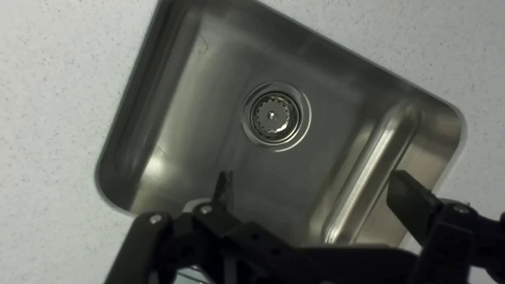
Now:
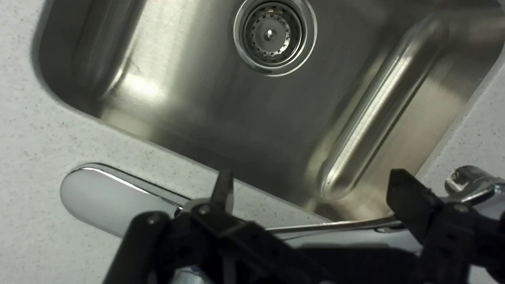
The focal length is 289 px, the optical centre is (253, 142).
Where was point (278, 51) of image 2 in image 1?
[280, 128]
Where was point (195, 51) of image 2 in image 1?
[211, 136]
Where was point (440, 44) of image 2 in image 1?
[416, 121]
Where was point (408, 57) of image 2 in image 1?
[391, 130]
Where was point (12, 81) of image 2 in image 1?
[80, 194]
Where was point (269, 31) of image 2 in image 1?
[271, 113]
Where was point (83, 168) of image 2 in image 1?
hidden
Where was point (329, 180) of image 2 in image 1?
[331, 237]
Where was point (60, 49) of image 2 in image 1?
[109, 157]
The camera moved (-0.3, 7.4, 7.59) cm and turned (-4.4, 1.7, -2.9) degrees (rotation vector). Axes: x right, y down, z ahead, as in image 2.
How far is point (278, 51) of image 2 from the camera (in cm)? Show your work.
Match in image 1: (280, 128)
Lens distortion: small
Corrected for the turn = (280, 128) rotated by (4.4, -1.7, 2.9) degrees = (273, 107)
Disparity in y = 107 − 51 = 56 px
Pixels from centre = 107 − 142 = -35 px
Depth = (focal length × move down − pixels from centre × move ahead) / disparity = (289 × 7.4 − (-35) × 7.59) / 56 = (2138.6 − (-265.65)) / 56 = 2404.25 / 56 = 42.9 cm
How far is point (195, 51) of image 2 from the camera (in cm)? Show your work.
Match in image 1: (211, 136)
Lens distortion: small
Corrected for the turn = (211, 136) rotated by (4.4, -1.7, 2.9) degrees = (203, 111)
Disparity in y = 111 − 51 = 60 px
Pixels from centre = 111 − 142 = -31 px
Depth = (focal length × move down − pixels from centre × move ahead) / disparity = (289 × 7.4 − (-31) × 7.59) / 60 = (2138.6 − (-235.29)) / 60 = 2373.89 / 60 = 39.6 cm
